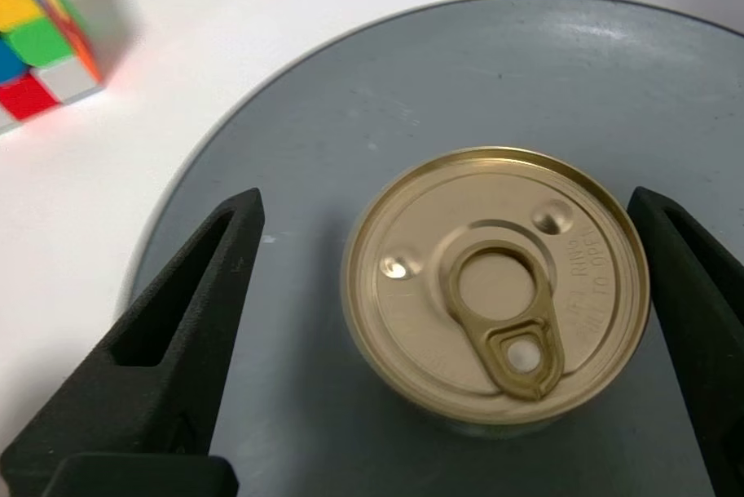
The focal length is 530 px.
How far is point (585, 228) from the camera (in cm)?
11.2
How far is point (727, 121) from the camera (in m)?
0.187
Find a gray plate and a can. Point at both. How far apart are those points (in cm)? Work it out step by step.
Gray plate: pixel (612, 84), depth ≈ 20.1 cm
Can: pixel (496, 282), depth ≈ 10.7 cm
Difference in the image plane ≈ 9.0 cm
Depth difference = 20.1 - 10.7 = 9.4 cm
Total distance = sqrt(difference in the image plane^2 + depth difference^2) = sqrt(9.0^2 + 9.4^2) = 13.0 cm
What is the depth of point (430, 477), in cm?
14.2
